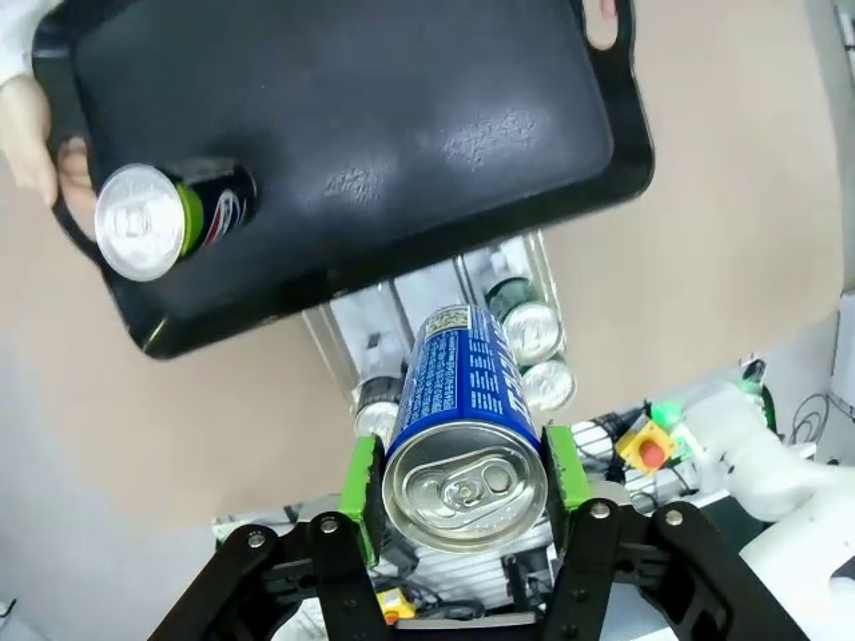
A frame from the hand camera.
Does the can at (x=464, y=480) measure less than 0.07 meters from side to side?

yes

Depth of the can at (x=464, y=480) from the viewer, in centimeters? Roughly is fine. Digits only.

13

